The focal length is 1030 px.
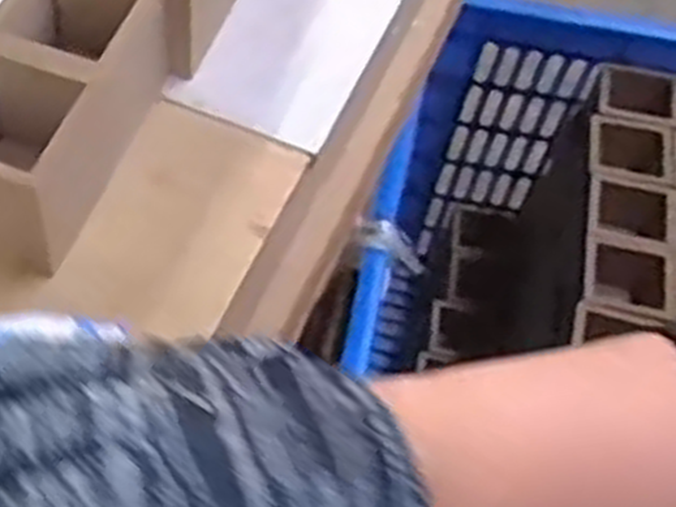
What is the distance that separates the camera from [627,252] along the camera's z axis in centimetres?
88.4

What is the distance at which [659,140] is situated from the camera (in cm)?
94.1

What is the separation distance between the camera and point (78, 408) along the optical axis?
0.26 metres

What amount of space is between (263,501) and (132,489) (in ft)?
0.10

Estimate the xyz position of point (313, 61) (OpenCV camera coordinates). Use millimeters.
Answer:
(-13, -91, 495)

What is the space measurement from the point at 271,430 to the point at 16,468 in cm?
6.7

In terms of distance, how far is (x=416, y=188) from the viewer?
1.17m

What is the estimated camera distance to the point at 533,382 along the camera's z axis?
0.33m

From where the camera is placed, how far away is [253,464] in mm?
262

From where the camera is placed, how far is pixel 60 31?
0.46 m

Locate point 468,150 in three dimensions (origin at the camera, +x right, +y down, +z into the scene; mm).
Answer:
(121, -106, 1107)

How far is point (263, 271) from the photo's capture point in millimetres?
431

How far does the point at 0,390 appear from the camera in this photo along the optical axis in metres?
0.27

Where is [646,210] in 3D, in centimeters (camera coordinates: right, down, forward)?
(23.0, -3.8, 91.3)

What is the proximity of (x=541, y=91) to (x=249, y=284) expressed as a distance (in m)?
0.66
